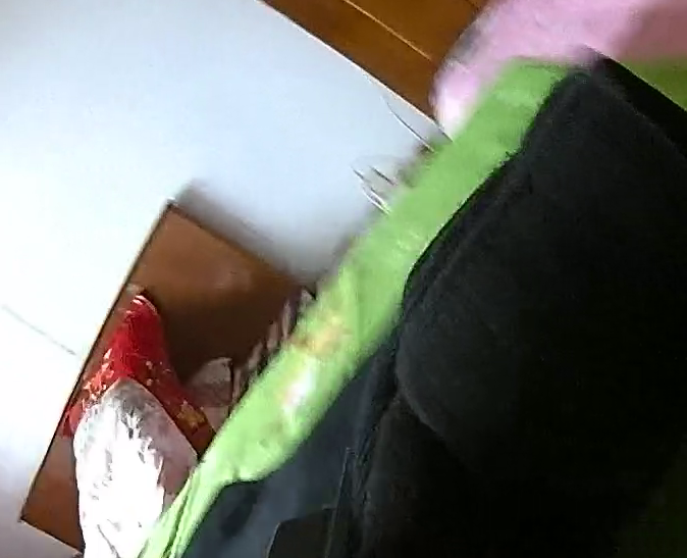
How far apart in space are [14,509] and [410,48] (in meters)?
2.242

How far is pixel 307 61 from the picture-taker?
1.667 metres

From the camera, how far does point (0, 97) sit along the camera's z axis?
1671 mm

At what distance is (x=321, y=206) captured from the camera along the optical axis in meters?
1.814

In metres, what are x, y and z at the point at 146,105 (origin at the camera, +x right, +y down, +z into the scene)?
(-0.573, -0.500, 1.704)

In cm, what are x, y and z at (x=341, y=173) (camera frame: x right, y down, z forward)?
(-0.7, -30.0, 178.0)

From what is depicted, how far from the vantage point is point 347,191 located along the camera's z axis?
1797 millimetres

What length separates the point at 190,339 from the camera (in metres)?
1.905

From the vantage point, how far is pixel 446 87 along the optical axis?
4.192 ft

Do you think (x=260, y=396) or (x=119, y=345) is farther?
(x=119, y=345)

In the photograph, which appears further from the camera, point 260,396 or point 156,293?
point 156,293

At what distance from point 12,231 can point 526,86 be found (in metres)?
1.813

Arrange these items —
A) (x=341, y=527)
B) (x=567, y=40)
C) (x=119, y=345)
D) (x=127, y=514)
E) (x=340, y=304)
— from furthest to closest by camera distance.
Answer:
(x=119, y=345)
(x=127, y=514)
(x=567, y=40)
(x=340, y=304)
(x=341, y=527)

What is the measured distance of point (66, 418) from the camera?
78.41 inches

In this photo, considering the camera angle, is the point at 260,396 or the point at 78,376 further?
the point at 78,376

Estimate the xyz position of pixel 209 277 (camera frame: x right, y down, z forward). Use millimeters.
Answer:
(-400, -5, 1844)

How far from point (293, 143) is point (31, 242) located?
2.950 ft

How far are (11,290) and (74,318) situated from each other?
249 millimetres

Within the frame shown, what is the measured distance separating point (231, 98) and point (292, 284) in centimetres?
56.9

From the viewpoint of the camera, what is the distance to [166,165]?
176.7cm

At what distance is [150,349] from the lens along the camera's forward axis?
1765mm

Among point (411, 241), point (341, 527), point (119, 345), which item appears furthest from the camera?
point (119, 345)

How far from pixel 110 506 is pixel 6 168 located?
3.493 ft
